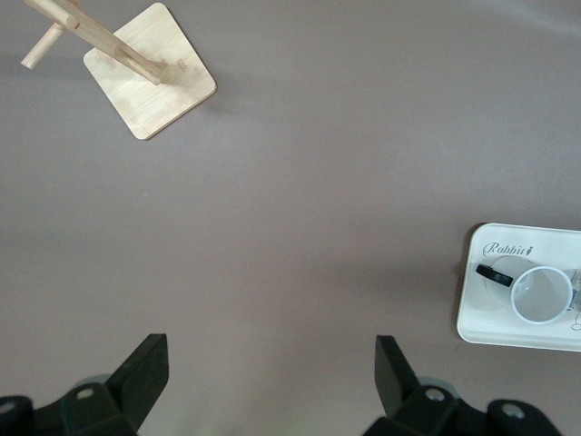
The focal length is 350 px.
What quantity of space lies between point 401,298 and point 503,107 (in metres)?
0.367

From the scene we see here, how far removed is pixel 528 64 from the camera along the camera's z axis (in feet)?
1.880

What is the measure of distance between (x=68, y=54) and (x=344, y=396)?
0.767 metres

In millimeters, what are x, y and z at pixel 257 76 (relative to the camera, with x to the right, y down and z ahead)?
(-59, -238, 577)

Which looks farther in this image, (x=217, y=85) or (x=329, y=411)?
(x=329, y=411)

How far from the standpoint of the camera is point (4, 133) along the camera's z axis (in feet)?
1.937

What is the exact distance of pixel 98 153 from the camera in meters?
0.595

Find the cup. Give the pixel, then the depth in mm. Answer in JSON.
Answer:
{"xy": [540, 294], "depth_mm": 574}

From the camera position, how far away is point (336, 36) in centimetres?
56.7

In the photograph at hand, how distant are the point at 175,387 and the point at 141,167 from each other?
0.409 m

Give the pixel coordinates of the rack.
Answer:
[150,82]

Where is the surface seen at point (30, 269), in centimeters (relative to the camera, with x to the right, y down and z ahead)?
(-47.0, 8.5, 62.3)

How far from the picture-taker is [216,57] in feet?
1.876

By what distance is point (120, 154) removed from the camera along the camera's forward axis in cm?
59.5

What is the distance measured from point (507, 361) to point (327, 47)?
649 millimetres

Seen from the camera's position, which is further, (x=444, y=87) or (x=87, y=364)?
(x=87, y=364)

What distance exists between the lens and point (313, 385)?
2.153 feet

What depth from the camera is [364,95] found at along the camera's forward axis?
581mm

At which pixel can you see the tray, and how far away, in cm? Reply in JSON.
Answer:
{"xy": [477, 310], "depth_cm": 63.4}
